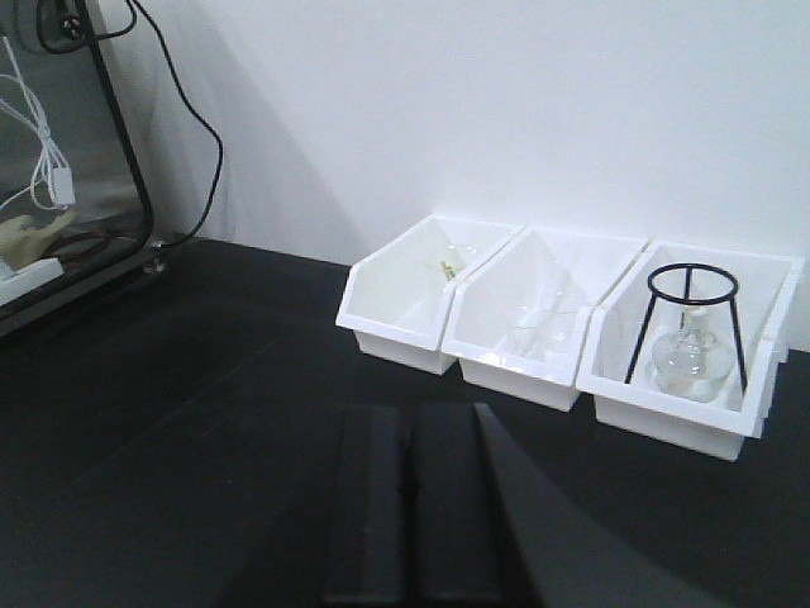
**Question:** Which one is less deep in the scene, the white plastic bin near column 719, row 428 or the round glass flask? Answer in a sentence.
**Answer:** The white plastic bin is nearer.

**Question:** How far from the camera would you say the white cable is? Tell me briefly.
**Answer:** Roughly 100.0 centimetres from the viewpoint.

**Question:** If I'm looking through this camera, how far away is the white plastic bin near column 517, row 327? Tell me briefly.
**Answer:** 80.5 centimetres from the camera.

